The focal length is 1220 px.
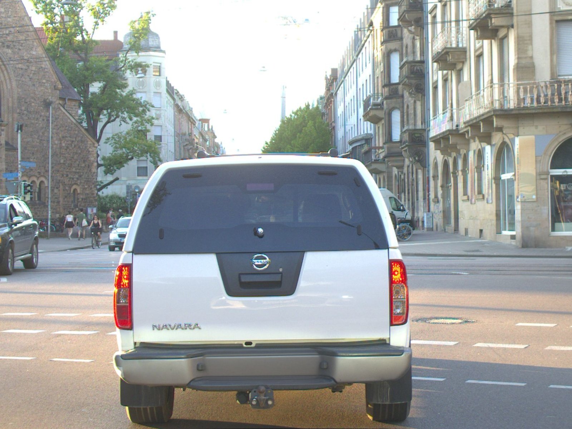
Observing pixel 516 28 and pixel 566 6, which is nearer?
pixel 566 6

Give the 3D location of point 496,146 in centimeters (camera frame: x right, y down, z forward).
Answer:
(820, -263, 4768)

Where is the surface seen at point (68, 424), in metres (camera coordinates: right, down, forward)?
(-1.45, 1.39, 8.17)

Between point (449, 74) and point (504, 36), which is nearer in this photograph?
point (504, 36)

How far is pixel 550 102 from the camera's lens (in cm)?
4100

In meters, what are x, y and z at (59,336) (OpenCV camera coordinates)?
(-2.53, 1.35, 13.73)

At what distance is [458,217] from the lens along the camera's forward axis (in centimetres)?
6006

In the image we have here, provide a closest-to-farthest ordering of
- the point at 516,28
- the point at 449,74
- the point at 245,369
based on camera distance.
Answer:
the point at 245,369, the point at 516,28, the point at 449,74

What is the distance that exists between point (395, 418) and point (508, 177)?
1545 inches

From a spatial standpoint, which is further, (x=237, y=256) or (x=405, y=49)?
(x=405, y=49)

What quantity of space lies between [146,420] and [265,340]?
1.27 metres

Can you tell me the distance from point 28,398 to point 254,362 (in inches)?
119

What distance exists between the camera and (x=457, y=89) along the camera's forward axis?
59488mm

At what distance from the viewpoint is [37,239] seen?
29.1m

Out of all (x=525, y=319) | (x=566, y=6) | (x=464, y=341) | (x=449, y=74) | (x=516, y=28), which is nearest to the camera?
(x=464, y=341)

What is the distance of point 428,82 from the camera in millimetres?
65188

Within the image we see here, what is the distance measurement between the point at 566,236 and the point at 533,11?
7.65 metres

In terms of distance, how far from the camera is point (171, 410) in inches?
304

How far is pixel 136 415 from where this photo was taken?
7680 mm

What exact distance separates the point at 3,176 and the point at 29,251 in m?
43.4

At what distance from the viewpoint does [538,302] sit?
1648 cm

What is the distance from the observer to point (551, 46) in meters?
41.3

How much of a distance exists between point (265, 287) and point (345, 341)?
21.5 inches
